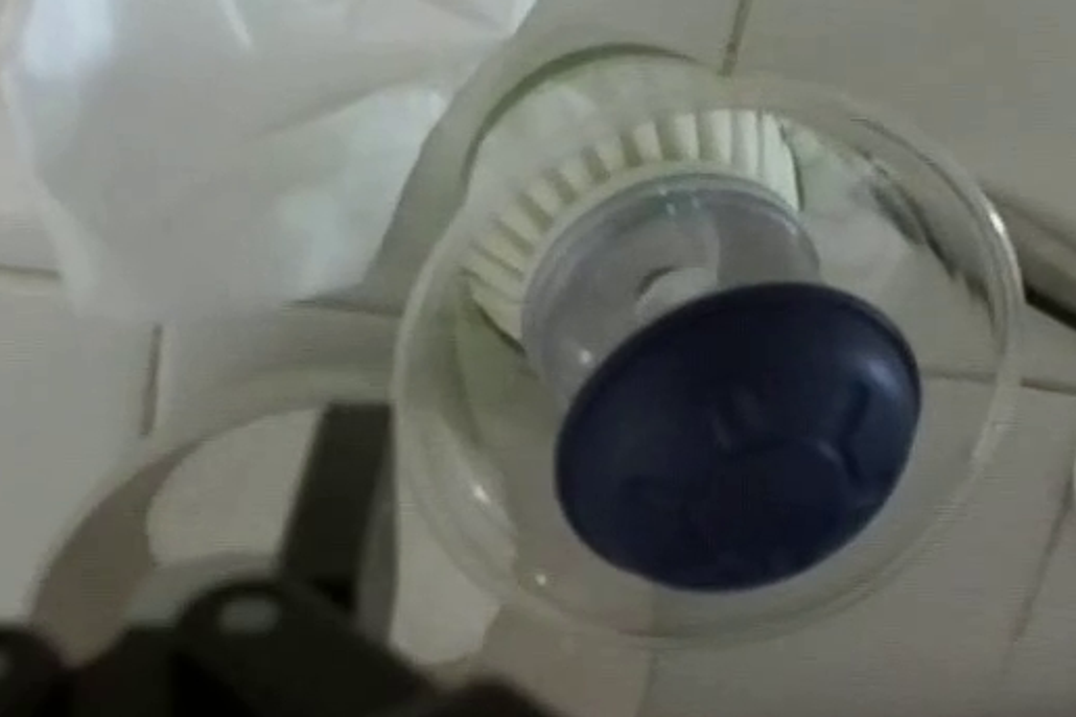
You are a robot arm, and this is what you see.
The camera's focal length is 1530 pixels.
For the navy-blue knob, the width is 6 centimeters.
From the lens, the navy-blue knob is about 22 centimeters away.
